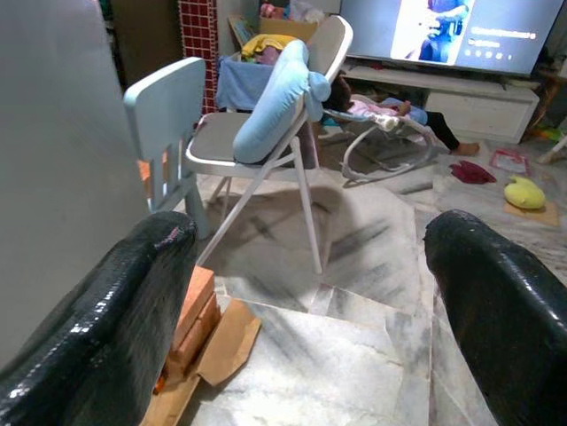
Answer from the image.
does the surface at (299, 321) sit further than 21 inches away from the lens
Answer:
yes
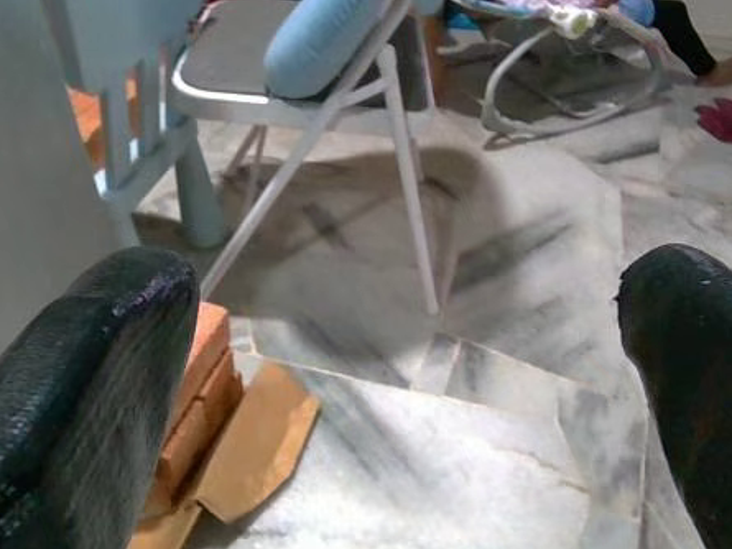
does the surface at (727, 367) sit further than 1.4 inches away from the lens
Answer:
yes
